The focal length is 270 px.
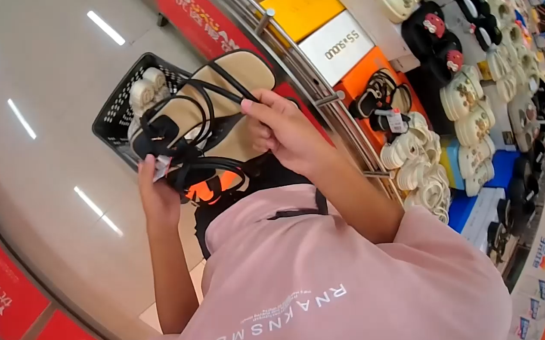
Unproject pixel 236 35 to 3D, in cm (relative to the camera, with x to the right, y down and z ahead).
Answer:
(-11.0, -46.6, 82.6)

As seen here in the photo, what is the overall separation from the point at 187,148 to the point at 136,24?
1.582 meters

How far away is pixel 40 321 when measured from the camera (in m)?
0.824

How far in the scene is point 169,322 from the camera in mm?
395

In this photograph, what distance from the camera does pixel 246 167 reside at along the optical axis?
906 mm

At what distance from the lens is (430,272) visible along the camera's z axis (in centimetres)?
20.4

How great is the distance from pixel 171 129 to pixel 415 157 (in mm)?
696

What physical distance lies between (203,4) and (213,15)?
0.064 m

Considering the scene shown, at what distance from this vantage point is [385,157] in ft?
2.512

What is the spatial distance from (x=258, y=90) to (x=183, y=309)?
38.8 centimetres

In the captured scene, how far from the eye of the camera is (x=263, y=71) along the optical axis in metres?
0.350

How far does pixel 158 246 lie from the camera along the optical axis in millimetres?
395

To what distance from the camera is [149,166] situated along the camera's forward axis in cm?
36.7

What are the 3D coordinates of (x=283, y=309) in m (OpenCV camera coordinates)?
(0.016, 0.138, 0.237)

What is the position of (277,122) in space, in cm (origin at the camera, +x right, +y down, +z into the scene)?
(0.6, -5.7, 31.6)

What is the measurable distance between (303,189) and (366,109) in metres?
0.299

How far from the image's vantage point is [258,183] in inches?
34.68
